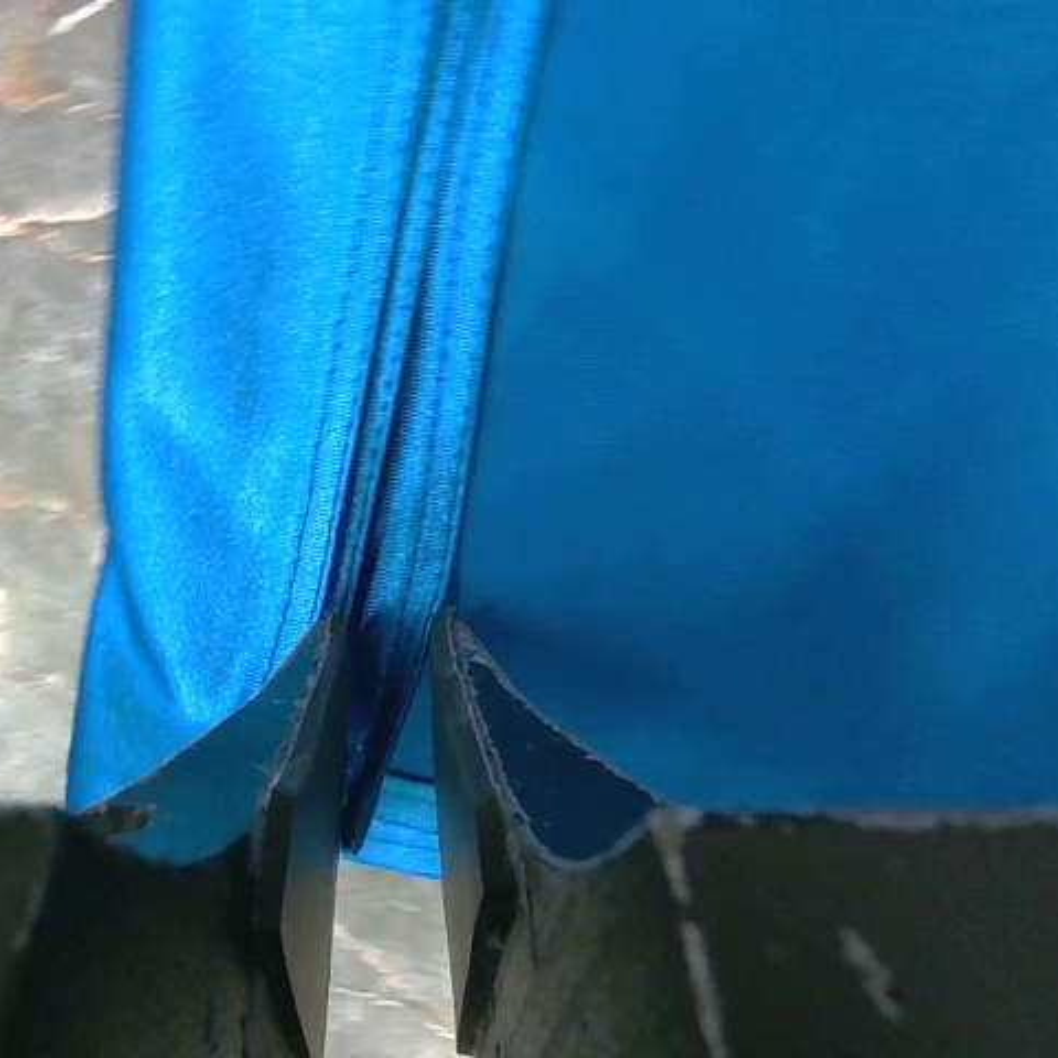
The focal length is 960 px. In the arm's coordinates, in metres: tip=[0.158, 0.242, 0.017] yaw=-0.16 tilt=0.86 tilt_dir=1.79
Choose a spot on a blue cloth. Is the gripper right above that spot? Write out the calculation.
Blue cloth: pixel (834, 441)
Spot straight below the gripper: (389, 638)
Error right in the picture ≈ 0.062 m
Error up in the picture ≈ 0.031 m
Picture right, in the arm's axes = (cos(yaw), sin(yaw)) = (cos(-0.16), sin(-0.16)) = (0.987, -0.159)
Picture up, in the arm's axes = (-sin(yaw), cos(yaw)) = (0.159, 0.987)
Move = error right · picture right + error up · picture up = 0.062 · (0.987, -0.159) + 0.031 · (0.159, 0.987) = (0.066, 0.021) m
Goal = tip + move = (0.158, 0.242) + (0.066, 0.021) = (0.224, 0.263) m
Length of the move = √(0.066² + 0.021²) = 0.069 m
Lined up (within 0.02 m)? 0.069 ≥ 0.02, so no
